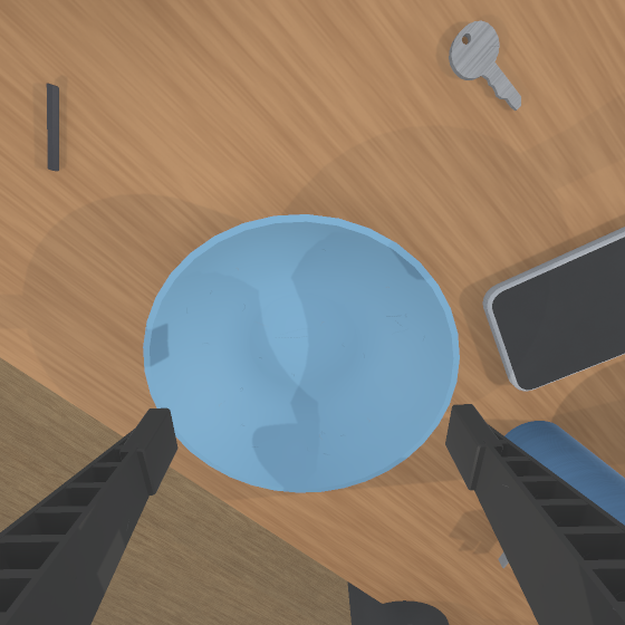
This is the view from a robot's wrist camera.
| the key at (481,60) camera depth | 14.7 cm |
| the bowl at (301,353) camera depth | 19.8 cm |
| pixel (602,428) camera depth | 22.3 cm |
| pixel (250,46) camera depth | 14.8 cm |
